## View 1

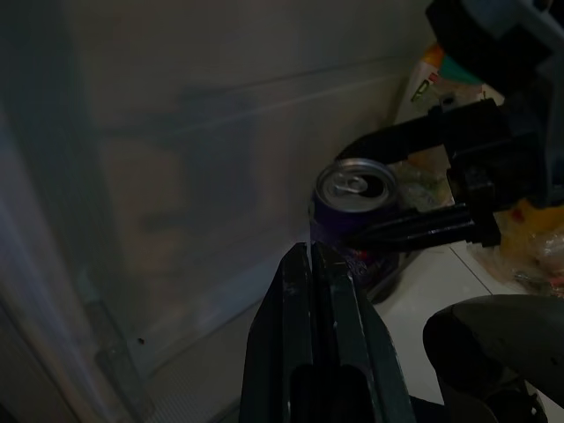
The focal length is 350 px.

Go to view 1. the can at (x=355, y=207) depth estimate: 19.0 centimeters.
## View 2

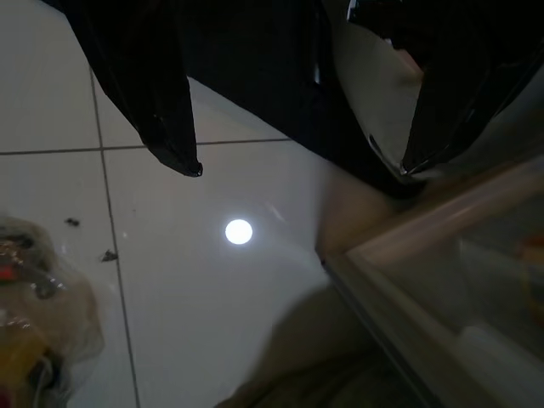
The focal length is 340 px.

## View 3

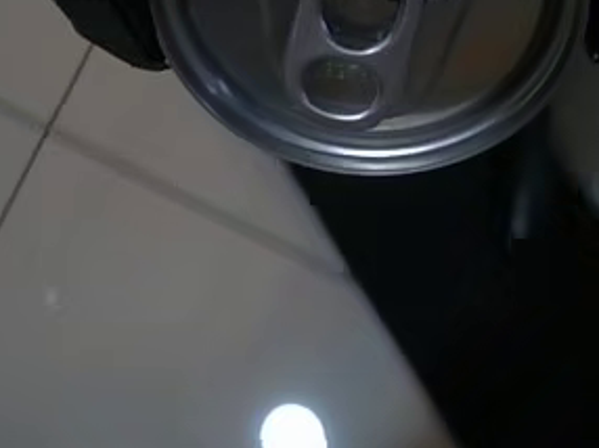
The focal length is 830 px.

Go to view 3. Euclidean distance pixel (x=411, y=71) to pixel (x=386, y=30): 1.1 centimeters.
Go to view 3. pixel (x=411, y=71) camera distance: 9.5 centimeters.
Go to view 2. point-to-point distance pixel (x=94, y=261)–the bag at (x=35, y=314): 11.2 centimeters.
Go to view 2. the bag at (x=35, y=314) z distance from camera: 46.6 centimeters.
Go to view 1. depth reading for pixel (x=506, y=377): 32.1 centimeters.
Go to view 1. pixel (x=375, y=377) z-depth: 6.3 centimeters.
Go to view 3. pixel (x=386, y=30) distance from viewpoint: 8.5 centimeters.
